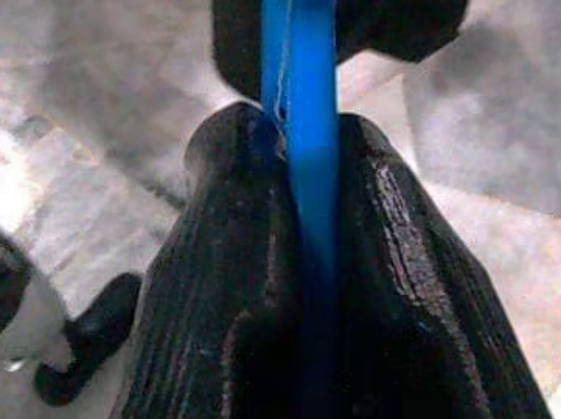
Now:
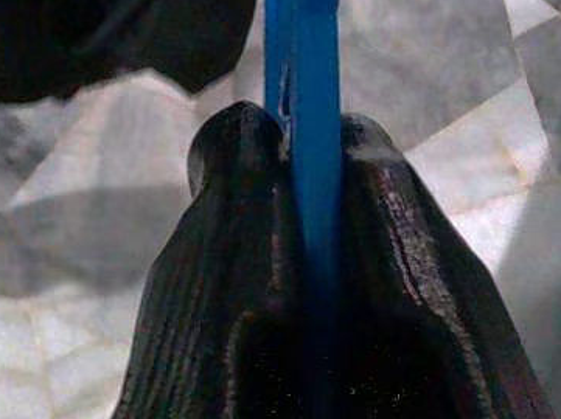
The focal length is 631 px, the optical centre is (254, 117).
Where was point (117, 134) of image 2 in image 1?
hidden
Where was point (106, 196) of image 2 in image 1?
hidden
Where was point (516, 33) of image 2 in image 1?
out of view
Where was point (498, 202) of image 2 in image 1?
out of view
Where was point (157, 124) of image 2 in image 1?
hidden
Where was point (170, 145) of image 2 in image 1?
hidden
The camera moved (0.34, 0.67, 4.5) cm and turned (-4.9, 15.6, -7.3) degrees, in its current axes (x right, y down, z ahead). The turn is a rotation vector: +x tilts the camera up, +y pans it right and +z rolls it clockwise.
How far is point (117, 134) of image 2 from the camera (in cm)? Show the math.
Same point in image 1: hidden, so can't triangulate
Estimated depth ≈ 79.0 cm
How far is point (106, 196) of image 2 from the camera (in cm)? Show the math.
Same point in image 1: hidden, so can't triangulate
Estimated depth ≈ 75.8 cm
